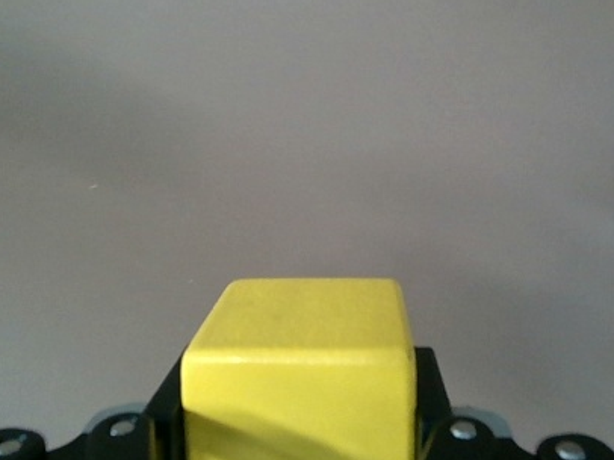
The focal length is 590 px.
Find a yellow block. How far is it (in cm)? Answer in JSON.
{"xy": [298, 366], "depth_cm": 12.4}
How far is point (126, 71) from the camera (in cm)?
37.2
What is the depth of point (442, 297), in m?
0.395
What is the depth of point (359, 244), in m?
0.390
